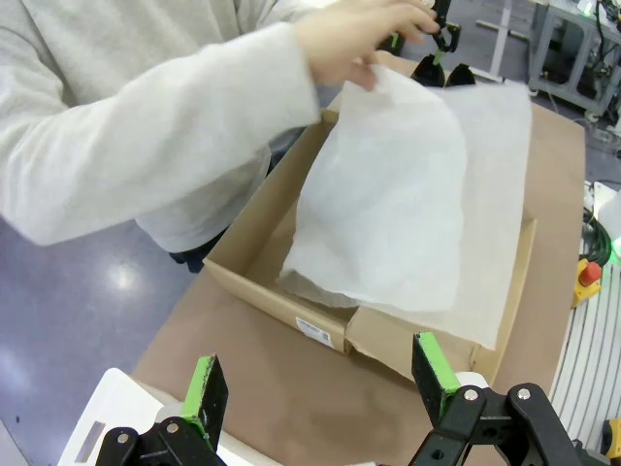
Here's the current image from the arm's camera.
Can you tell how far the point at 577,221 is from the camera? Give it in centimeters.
It's roughly 54.8 cm from the lens.
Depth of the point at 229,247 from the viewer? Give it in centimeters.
50.1 cm, roughly.
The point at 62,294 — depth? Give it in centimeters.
169.1 cm or so.
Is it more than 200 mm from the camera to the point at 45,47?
yes
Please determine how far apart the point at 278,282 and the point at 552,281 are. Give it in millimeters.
approx 461 mm
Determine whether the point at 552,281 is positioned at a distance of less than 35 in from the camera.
yes
